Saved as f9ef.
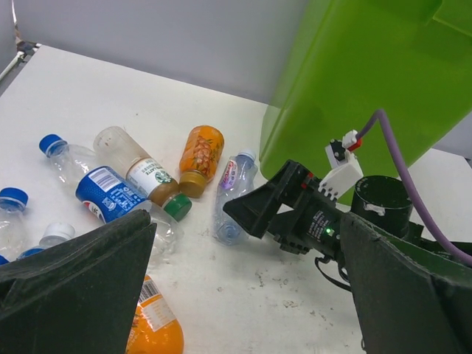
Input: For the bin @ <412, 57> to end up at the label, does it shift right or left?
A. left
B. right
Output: A
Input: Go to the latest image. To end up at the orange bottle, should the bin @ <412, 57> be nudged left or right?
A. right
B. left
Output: B
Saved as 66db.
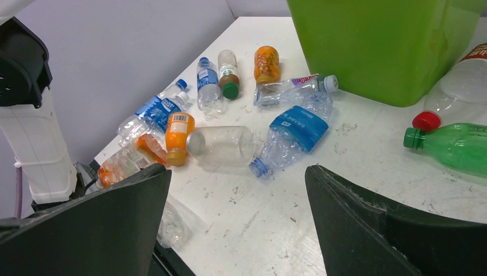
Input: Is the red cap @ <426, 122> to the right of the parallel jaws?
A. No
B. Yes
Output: B
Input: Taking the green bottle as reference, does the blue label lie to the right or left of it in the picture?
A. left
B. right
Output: A
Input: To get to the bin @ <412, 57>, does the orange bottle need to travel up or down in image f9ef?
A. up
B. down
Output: A
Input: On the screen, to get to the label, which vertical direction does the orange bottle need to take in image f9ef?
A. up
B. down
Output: B
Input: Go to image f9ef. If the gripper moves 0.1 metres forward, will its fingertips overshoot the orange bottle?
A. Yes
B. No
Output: B
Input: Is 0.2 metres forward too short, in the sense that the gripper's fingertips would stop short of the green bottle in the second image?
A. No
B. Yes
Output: A
